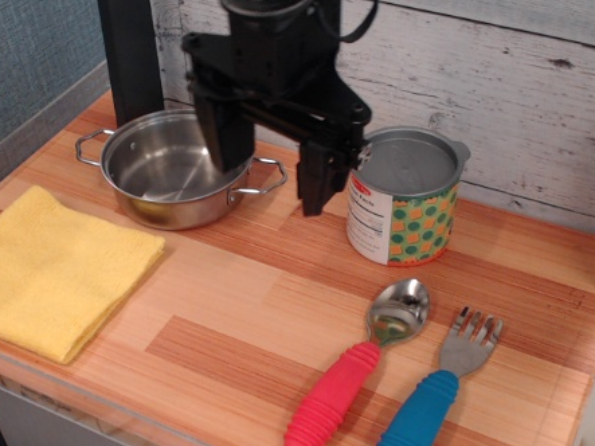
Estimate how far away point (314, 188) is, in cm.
37.9
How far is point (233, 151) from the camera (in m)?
0.420
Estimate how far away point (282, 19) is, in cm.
32.3
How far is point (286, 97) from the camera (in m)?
0.357
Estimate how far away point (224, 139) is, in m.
0.408
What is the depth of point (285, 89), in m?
0.354
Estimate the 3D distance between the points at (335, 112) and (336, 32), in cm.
4.3
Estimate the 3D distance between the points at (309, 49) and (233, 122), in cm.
6.7
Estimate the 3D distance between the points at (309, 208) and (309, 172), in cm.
2.6
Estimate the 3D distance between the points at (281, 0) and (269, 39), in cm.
1.9
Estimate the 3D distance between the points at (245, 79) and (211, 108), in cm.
3.1
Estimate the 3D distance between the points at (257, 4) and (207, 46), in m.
0.064
